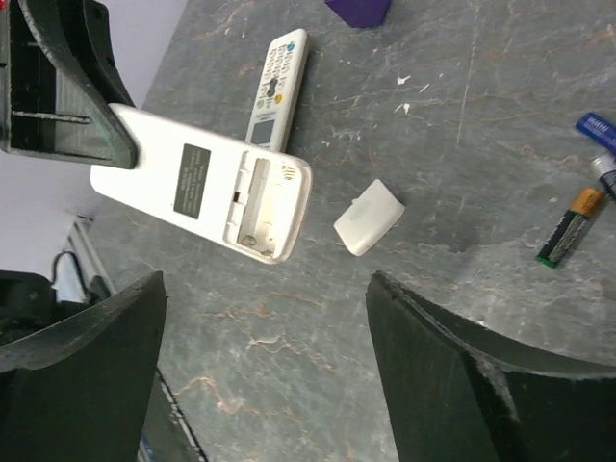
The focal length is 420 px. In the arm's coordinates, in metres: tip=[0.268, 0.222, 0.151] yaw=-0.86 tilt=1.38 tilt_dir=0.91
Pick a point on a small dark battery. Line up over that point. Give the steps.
Small dark battery: pixel (568, 231)
Where the gripper would land: (437, 330)
Error right in the picture ≈ 0.077 m
Error up in the picture ≈ 0.037 m
Picture right, in the arm's axes = (cos(yaw), sin(yaw)) = (cos(-0.86), sin(-0.86)) = (0.652, -0.758)
Picture up, in the arm's axes = (-sin(yaw), cos(yaw)) = (0.758, 0.652)
Move = error right × picture right + error up × picture up = 0.077 × (0.652, -0.758) + 0.037 × (0.758, 0.652) = (0.078, -0.034) m
New position = tip + move = (0.268, 0.222) + (0.078, -0.034) = (0.346, 0.188) m
Distance to move = √(0.078² + (-0.034)²) = 0.085 m
Already lined up (within 0.02 m)? 0.085 ≥ 0.02, so no
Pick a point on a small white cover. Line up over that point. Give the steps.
Small white cover: pixel (372, 214)
Where the gripper would land: (437, 330)
Error right in the picture ≈ -0.031 m
Error up in the picture ≈ 0.083 m
Picture right, in the arm's axes = (cos(yaw), sin(yaw)) = (cos(-0.86), sin(-0.86)) = (0.652, -0.758)
Picture up, in the arm's axes = (-sin(yaw), cos(yaw)) = (0.758, 0.652)
Move = error right × picture right + error up × picture up = -0.031 × (0.652, -0.758) + 0.083 × (0.758, 0.652) = (0.043, 0.078) m
New position = tip + move = (0.268, 0.222) + (0.043, 0.078) = (0.311, 0.300) m
Distance to move = √(0.043² + 0.078²) = 0.089 m
Already lined up (within 0.02 m)? 0.089 ≥ 0.02, so no
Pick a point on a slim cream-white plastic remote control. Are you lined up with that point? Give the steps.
Slim cream-white plastic remote control: pixel (282, 74)
Where the gripper would land: (437, 330)
Error right in the picture ≈ -0.097 m
Error up in the picture ≈ 0.243 m
Picture right, in the arm's axes = (cos(yaw), sin(yaw)) = (cos(-0.86), sin(-0.86)) = (0.652, -0.758)
Picture up, in the arm's axes = (-sin(yaw), cos(yaw)) = (0.758, 0.652)
Move = error right × picture right + error up × picture up = -0.097 × (0.652, -0.758) + 0.243 × (0.758, 0.652) = (0.121, 0.232) m
New position = tip + move = (0.268, 0.222) + (0.121, 0.232) = (0.389, 0.454) m
Distance to move = √(0.121² + 0.232²) = 0.262 m
Lined up (within 0.02 m)? 0.262 ≥ 0.02, so no
